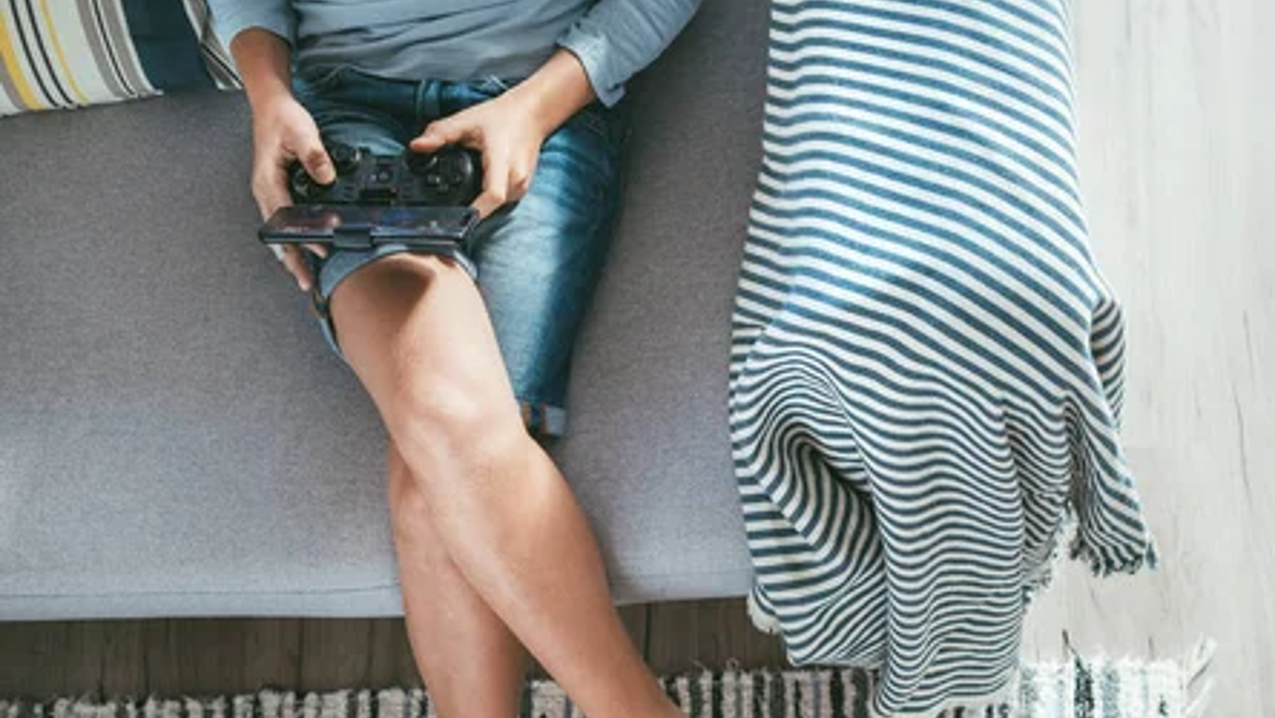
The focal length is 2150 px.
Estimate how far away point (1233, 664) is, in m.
1.87
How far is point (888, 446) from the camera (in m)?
1.47
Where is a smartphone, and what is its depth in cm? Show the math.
Location: (371, 225)
Edges: (259, 231), (478, 222)
Size in pixels = sqrt((478 - 259)^2 + (231 - 222)^2) = 219 px
Actual size: about 15.2 cm
Depth = focal length * actual size / size in pixels = 2150 * 15.2 / 219 = 149.2 cm
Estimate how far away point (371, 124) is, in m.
1.64
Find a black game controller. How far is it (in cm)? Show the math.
Location: (391, 179)
Edges: (288, 182), (480, 176)
Size in pixels = sqrt((480 - 288)^2 + (182 - 176)^2) = 192 px
Actual size: about 13.7 cm
Depth = focal length * actual size / size in pixels = 2150 * 13.7 / 192 = 153.4 cm
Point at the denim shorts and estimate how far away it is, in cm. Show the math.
Location: (512, 239)
Edges: (343, 67), (578, 331)
Size in pixels = sqrt((578 - 343)^2 + (331 - 67)^2) = 353 px
Actual size: about 26.6 cm
Depth = focal length * actual size / size in pixels = 2150 * 26.6 / 353 = 162.0 cm
